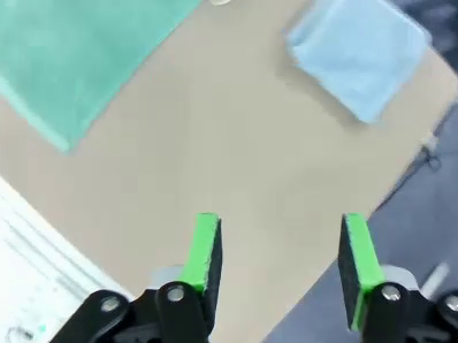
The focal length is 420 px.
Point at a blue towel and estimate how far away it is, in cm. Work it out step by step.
Pixel: (355, 42)
Edges: (314, 3), (403, 83)
Size in pixels = sqrt((403 - 314)**2 + (83 - 3)**2) = 120 px
Real size ~ 18.0 cm
Depth = focal length * real size / size in pixels = 420 * 18.0 / 120 = 63.0 cm
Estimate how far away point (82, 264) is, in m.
0.66
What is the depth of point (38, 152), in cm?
52.5
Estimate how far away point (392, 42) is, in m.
0.61
